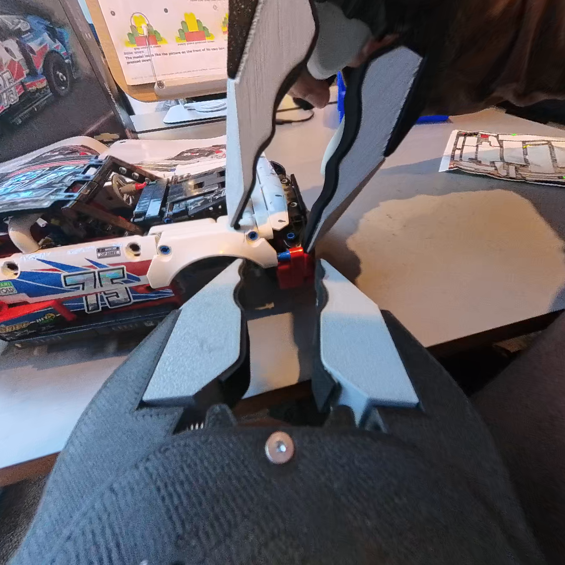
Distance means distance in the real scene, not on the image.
**Question:** From point (3, 414), how far is point (497, 415)?
**Answer:** 0.301 m

**Question:** Please report the distance between the lens and point (434, 249).
**Answer:** 0.208 m

**Question:** If I'm looking through this camera, how far away is point (521, 342)?
**Answer:** 0.169 m

**Question:** Point (255, 461) to point (441, 18), how far?
**Answer:** 0.173 m

**Question:** Can you see whether point (308, 197) or point (441, 18) is farther from the camera?
**Answer:** point (308, 197)

